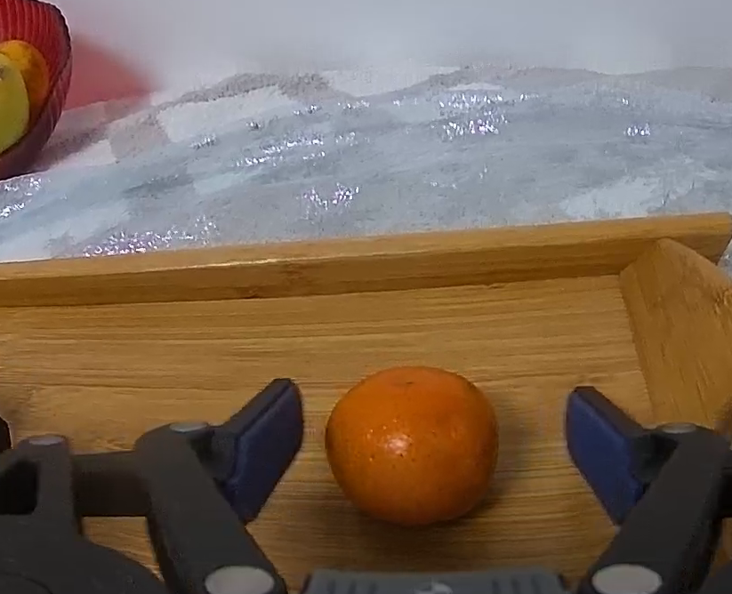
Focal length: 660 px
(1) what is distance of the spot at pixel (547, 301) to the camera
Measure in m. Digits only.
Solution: 0.218
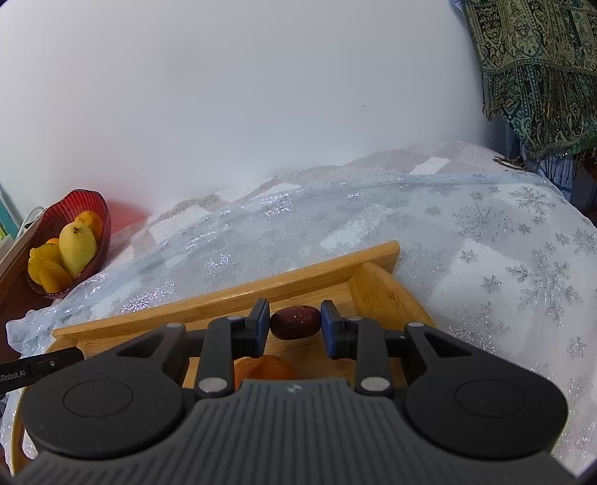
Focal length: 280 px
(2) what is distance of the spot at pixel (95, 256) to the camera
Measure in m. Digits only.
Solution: 0.363
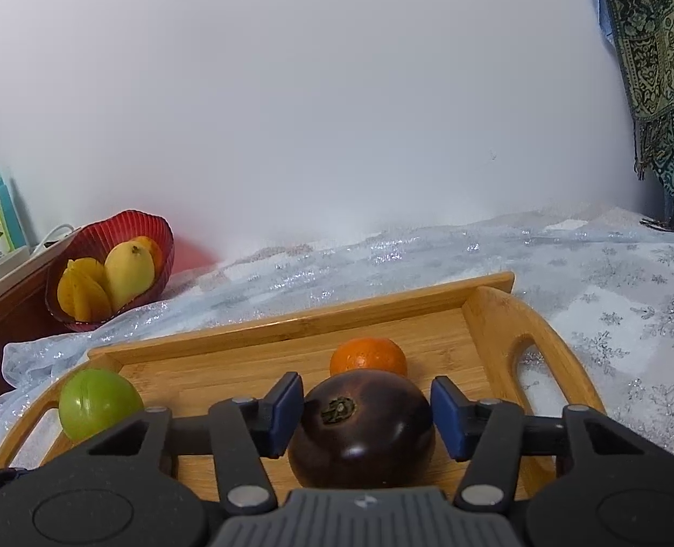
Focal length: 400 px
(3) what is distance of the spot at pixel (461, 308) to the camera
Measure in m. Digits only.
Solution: 0.281
